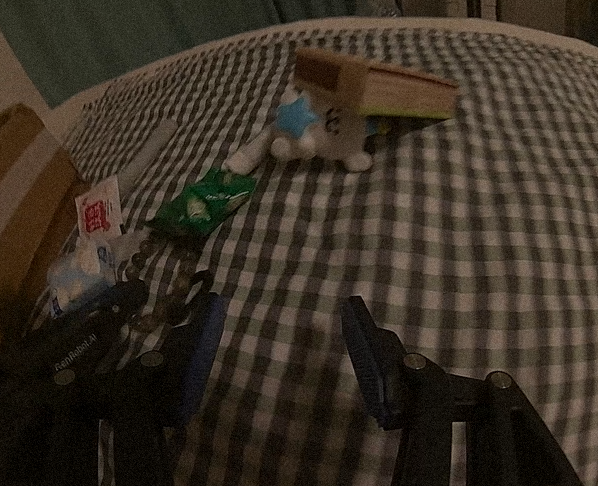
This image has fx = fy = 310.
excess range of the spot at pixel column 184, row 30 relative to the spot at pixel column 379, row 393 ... 95.0 cm
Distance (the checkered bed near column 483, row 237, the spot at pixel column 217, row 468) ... 18.9 cm
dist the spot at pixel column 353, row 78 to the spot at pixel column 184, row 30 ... 130.8 cm
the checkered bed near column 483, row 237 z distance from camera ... 15.2 cm
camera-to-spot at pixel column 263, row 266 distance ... 18.2 cm
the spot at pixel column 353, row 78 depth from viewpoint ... 14.7 cm
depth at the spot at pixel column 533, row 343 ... 11.4 cm
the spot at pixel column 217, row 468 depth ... 12.2 cm
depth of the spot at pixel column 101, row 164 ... 31.6 cm
